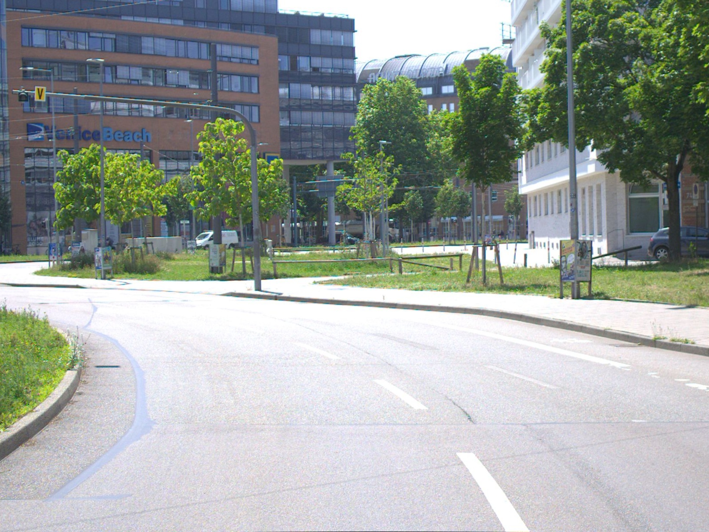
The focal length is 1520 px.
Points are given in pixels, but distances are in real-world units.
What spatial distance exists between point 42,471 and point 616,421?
17.9 ft

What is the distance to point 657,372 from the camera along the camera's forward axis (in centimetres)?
1808

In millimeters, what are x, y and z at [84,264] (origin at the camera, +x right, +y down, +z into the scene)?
(-12481, -62, 70275)

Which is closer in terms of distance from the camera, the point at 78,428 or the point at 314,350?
the point at 78,428

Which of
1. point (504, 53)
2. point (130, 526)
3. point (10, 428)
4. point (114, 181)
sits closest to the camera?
point (130, 526)

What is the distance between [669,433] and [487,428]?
148 centimetres

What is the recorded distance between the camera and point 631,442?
11724mm

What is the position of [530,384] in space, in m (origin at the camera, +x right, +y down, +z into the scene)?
(1.91, 1.28, 16.48)

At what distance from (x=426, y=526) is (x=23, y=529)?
2.13m

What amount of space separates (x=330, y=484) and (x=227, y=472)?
75 centimetres

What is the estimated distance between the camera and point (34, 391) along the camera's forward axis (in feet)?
44.3

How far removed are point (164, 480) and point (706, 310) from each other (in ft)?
63.4

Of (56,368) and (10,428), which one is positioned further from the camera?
(56,368)

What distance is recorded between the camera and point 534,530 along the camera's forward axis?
8.02 m

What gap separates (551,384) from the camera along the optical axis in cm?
1654

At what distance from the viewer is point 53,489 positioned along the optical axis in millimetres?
9222

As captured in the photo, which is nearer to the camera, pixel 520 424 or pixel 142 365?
pixel 520 424

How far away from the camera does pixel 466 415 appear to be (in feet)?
44.6

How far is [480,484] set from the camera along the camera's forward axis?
31.5 feet

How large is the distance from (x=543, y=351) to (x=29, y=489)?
42.9 ft

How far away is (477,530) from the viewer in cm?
808

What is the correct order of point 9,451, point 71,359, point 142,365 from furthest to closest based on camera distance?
point 142,365 > point 71,359 > point 9,451

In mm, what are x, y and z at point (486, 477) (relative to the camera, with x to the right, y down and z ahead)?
(856, 1363, 9861)
